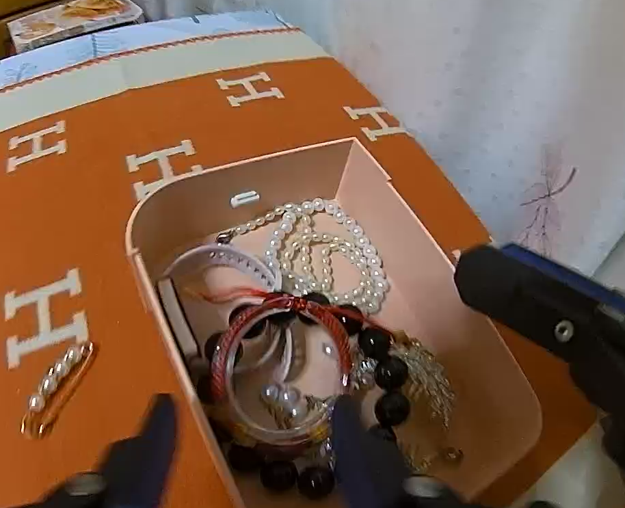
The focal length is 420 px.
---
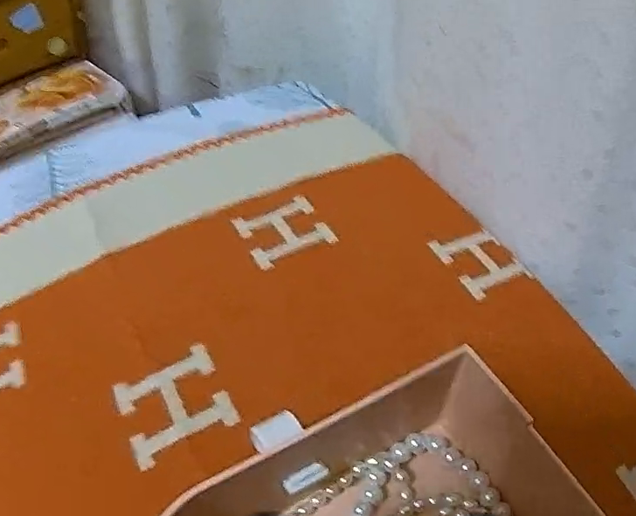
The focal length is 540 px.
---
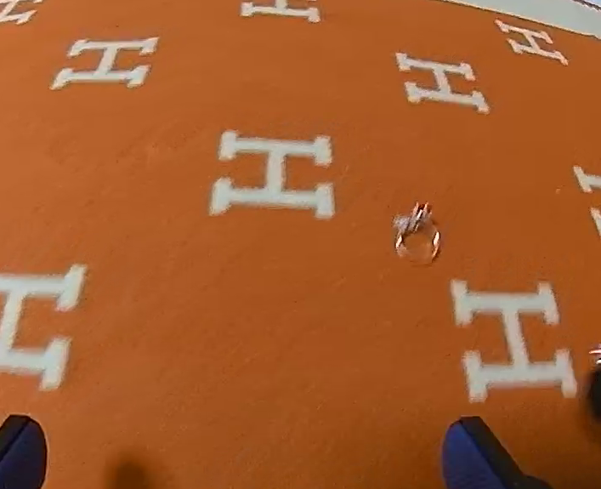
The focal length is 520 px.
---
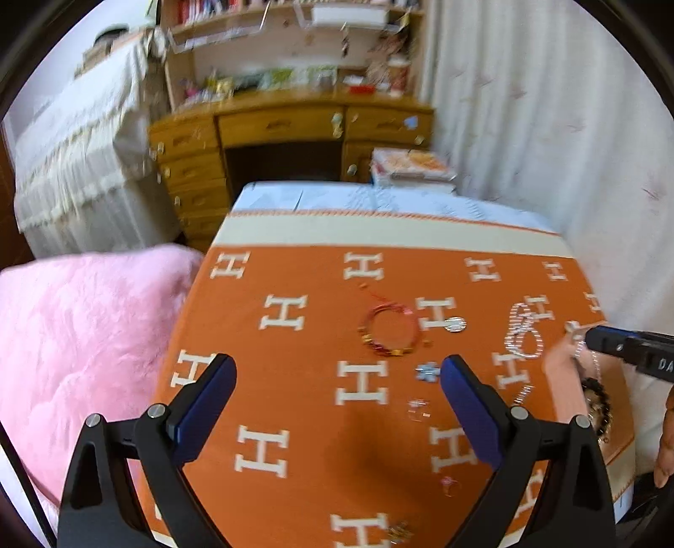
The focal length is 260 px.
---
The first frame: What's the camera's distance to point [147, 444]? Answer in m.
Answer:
I'd estimate 0.084 metres.
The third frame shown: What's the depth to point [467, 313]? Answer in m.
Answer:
0.178 metres.
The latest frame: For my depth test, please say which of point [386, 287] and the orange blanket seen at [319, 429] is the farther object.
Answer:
point [386, 287]
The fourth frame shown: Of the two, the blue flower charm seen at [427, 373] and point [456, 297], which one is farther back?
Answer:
Point [456, 297], it's more distant.
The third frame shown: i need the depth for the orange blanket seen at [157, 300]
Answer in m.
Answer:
0.164 metres.
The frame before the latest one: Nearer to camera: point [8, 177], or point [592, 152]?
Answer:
Point [8, 177] is closer to the camera.
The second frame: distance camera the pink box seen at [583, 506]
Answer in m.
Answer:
0.136 metres.
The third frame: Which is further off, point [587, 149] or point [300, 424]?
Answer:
The farther one is point [587, 149].
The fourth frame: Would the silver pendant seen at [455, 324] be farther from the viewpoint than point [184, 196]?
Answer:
no
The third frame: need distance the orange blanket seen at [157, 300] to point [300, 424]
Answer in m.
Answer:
They're about 0.061 metres apart.
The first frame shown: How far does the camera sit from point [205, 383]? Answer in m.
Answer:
It's roughly 0.154 metres from the lens.
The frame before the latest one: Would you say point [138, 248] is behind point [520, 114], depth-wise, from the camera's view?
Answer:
no
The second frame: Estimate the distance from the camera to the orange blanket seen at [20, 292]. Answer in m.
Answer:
Roughly 0.261 metres.
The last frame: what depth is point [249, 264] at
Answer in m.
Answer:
0.321 metres.
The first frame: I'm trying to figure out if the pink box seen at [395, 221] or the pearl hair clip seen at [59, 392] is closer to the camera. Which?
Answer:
The pearl hair clip is closer to the camera.
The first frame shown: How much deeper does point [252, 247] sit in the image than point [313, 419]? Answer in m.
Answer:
Close to 0.057 metres.
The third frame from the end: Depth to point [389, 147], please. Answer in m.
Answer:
About 0.361 metres.
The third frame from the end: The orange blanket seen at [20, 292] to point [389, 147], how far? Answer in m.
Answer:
About 0.246 metres apart.
